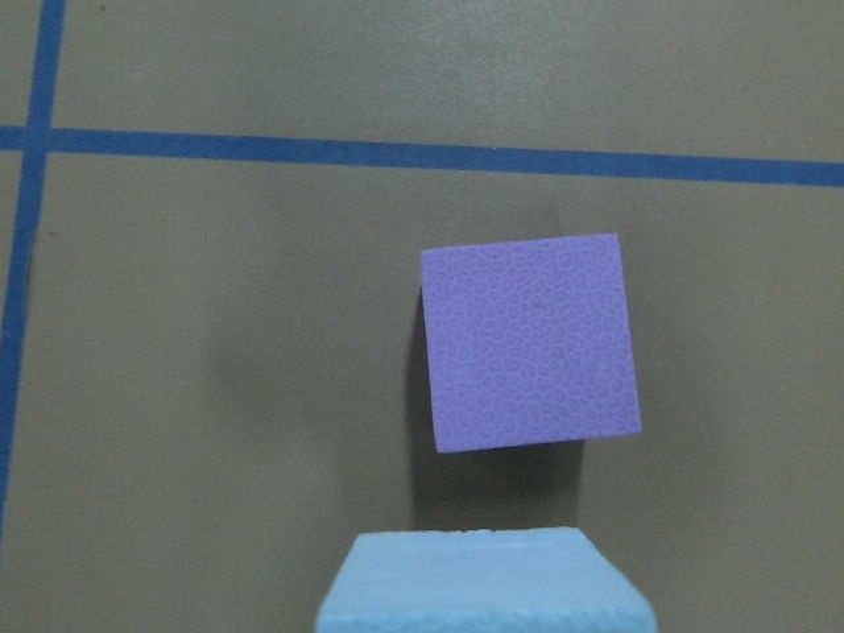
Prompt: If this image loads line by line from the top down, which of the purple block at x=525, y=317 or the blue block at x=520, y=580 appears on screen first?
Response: The purple block.

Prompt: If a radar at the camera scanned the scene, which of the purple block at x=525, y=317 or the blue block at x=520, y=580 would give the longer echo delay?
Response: The purple block.

